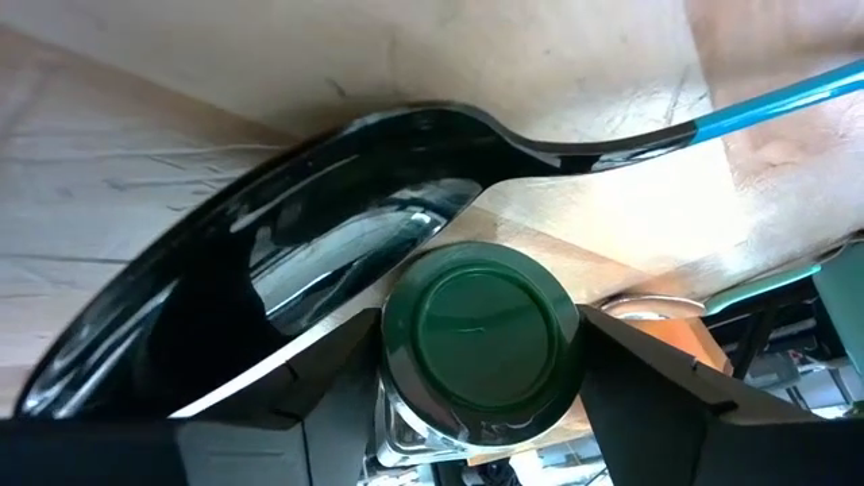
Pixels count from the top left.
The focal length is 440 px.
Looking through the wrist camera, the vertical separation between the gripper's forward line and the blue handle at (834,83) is 6cm up.
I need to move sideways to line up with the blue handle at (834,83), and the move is 5cm right.
